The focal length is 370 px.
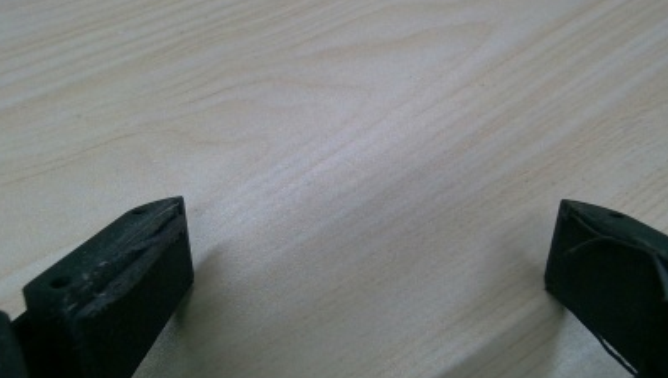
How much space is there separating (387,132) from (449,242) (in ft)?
0.131

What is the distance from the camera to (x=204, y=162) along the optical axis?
4.51 inches

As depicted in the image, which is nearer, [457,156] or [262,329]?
[262,329]

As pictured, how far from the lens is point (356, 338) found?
0.091m

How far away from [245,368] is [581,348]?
0.271 ft

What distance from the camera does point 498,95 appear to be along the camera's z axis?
0.407 feet

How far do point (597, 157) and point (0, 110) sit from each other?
19.7 centimetres

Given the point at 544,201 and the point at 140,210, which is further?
the point at 544,201

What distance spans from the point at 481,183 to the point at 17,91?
0.526 feet

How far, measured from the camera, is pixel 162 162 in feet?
0.377

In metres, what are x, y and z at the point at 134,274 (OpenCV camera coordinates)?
(-0.035, 0.015, 0.065)

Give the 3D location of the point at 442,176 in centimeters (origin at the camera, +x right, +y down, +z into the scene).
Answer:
(3.3, -0.4, 11.0)

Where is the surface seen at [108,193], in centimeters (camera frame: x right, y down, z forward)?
(-6.8, 0.1, 11.1)

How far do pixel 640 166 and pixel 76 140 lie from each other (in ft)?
0.583

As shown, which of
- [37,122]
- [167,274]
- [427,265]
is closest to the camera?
[167,274]

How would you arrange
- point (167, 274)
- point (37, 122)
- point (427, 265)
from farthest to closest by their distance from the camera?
point (37, 122), point (427, 265), point (167, 274)

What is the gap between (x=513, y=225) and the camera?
0.337ft

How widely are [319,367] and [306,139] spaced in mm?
66

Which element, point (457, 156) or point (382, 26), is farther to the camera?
point (382, 26)

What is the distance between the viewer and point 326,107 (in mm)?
123

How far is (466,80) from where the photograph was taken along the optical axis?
127 mm

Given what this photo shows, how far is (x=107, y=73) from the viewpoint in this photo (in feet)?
0.434

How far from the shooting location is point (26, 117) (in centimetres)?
12.4
